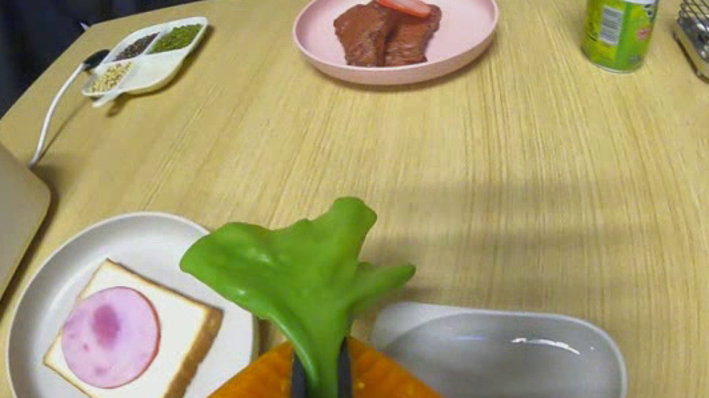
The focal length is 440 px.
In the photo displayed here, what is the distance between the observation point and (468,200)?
27.5cm

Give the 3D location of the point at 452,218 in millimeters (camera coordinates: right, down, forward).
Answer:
(61, 15, 269)

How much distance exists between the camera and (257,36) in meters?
0.471

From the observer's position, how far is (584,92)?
0.303m

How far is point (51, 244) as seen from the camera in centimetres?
32.9

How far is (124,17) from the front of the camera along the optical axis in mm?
642

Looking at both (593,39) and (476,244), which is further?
(593,39)

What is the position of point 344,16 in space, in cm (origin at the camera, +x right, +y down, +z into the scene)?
(-0.8, -21.5, 41.5)

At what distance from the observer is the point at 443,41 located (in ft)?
1.214

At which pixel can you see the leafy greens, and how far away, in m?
(301, 276), 0.157 m

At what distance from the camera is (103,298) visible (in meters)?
0.249

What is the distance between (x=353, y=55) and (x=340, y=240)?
0.246 meters

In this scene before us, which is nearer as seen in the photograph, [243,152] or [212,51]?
[243,152]

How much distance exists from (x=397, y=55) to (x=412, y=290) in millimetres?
226

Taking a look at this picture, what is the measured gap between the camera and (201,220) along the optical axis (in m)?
0.314

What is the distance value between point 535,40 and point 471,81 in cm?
8.9

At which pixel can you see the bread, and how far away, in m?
[177, 330], 0.235 m

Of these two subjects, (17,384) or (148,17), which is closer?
(17,384)

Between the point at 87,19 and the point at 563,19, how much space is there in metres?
1.021
